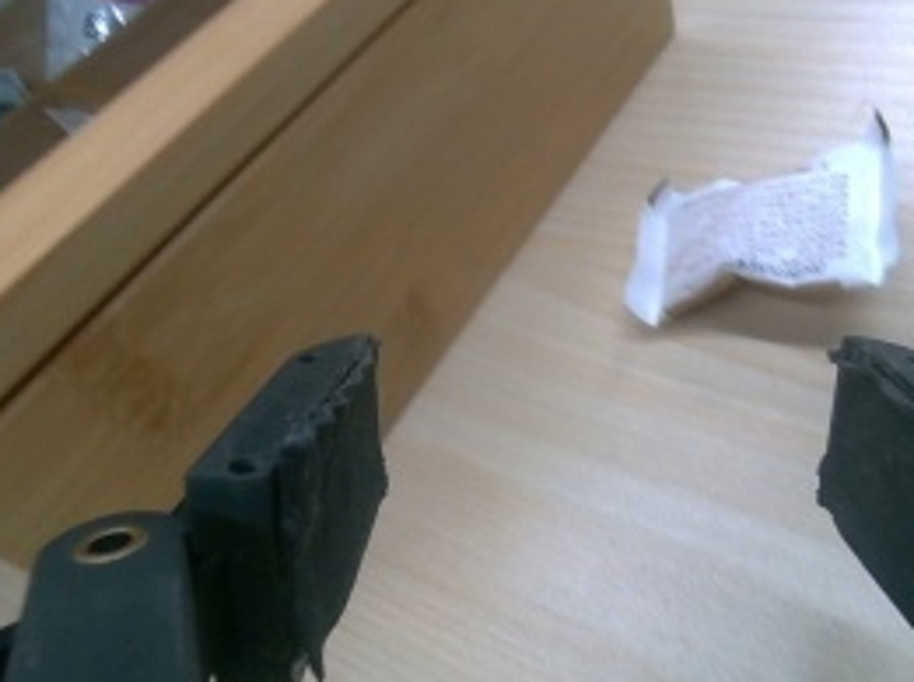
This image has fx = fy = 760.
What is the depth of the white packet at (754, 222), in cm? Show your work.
Physical span ≈ 5.7 cm
Opposite edges: (638, 243), (893, 198)
Span in the image = √((893 − 638)² + (243 − 198)²) = 259 px
Depth = focal length × physical span / span in the image = 760 × 5.7 / 259 = 16.7 cm
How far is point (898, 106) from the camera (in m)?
0.207
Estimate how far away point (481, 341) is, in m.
0.194
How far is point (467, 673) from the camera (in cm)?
14.4
